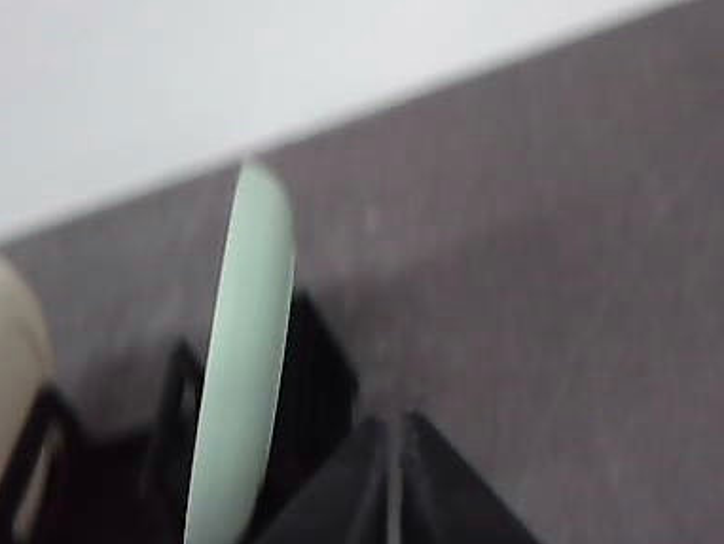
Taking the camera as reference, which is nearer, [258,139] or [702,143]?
[702,143]

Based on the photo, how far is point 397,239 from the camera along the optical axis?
0.621m

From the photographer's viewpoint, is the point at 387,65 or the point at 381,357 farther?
the point at 387,65

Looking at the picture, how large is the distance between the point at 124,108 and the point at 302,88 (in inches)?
6.45

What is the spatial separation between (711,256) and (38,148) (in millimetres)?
608

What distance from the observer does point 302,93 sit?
778 millimetres

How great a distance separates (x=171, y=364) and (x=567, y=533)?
0.231 m

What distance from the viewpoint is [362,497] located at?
0.100 m

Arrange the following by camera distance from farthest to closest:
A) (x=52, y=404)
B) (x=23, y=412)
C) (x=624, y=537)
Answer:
(x=52, y=404)
(x=23, y=412)
(x=624, y=537)

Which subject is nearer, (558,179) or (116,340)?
(558,179)

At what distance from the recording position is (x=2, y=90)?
2.528ft

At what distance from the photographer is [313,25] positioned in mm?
734

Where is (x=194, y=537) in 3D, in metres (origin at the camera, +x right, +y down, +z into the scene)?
(-0.066, 0.104, 0.344)

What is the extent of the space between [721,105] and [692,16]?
0.153 meters

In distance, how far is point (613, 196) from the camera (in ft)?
1.846

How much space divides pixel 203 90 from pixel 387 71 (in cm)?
16.7

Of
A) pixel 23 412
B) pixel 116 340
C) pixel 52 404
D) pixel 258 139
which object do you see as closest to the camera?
pixel 23 412

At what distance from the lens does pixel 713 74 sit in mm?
626

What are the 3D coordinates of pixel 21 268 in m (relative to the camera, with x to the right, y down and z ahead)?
(-0.323, -0.004, 0.830)

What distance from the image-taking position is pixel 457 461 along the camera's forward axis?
107mm

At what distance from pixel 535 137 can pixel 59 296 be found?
1.402ft

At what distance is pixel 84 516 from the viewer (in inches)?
20.40

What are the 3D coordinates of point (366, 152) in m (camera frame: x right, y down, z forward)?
(0.004, -0.104, 0.744)
